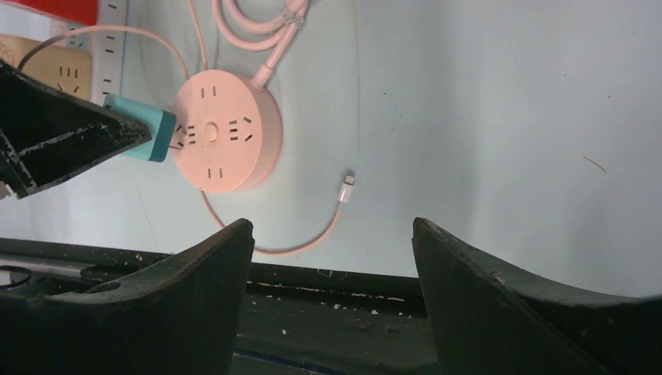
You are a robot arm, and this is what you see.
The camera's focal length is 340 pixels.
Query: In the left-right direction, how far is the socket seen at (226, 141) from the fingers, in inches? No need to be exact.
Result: Approximately 3 in to the left.
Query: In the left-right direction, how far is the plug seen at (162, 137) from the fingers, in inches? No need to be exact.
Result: Approximately 5 in to the left.
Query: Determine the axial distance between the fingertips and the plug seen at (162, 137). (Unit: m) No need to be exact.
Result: About 0.11 m along the axis.
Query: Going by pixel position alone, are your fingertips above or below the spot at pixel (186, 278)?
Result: In the shot, the fingertips are above the spot at pixel (186, 278).
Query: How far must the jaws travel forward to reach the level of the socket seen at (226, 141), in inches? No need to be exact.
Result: 5 in ahead.
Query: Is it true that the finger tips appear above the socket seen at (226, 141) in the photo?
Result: No.
